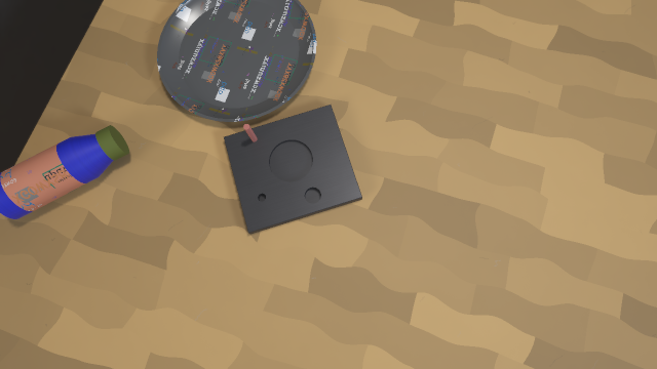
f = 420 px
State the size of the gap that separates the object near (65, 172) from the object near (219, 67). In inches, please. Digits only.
2

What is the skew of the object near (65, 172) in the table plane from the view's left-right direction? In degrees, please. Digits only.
29

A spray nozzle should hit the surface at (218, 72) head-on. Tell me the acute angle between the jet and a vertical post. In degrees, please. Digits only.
0

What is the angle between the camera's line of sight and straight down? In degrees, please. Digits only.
15

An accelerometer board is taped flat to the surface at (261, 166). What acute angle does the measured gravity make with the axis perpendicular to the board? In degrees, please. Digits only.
0

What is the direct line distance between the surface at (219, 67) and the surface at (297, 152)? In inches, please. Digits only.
5

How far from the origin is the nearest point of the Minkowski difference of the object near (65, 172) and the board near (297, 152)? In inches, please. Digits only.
4

